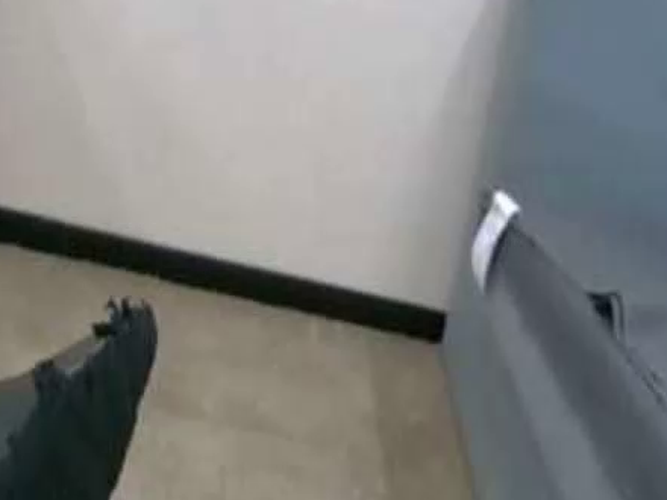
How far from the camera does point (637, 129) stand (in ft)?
3.61

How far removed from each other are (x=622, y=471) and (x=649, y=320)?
136mm

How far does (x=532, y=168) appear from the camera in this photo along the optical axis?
3.675 feet

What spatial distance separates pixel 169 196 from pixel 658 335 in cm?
87.4

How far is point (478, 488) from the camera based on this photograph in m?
0.93

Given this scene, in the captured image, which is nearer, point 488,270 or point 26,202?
point 488,270

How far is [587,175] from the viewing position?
111.3 cm

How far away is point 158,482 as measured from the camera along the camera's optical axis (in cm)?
87.9

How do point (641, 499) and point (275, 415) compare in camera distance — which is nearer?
point (641, 499)

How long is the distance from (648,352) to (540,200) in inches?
17.75

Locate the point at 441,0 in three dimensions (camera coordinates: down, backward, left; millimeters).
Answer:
(-304, -1230, -180)

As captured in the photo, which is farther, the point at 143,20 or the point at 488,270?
the point at 143,20

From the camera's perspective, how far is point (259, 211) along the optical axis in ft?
4.26

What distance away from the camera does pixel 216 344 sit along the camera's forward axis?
1169mm

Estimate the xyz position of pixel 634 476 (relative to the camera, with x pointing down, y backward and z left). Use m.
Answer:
(0.131, -0.544, -0.232)

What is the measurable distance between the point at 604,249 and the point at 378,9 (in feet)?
1.76

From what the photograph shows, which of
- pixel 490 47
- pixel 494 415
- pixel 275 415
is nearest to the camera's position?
pixel 494 415

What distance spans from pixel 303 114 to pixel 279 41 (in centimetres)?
9.5

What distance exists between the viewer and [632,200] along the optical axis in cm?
111.0

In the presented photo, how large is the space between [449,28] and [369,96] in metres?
0.16

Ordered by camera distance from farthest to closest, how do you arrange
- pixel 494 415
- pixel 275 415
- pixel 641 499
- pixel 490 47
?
pixel 490 47, pixel 275 415, pixel 494 415, pixel 641 499

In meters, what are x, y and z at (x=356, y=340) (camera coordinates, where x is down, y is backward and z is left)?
(0.120, -1.295, -0.043)

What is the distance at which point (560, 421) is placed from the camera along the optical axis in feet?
2.23
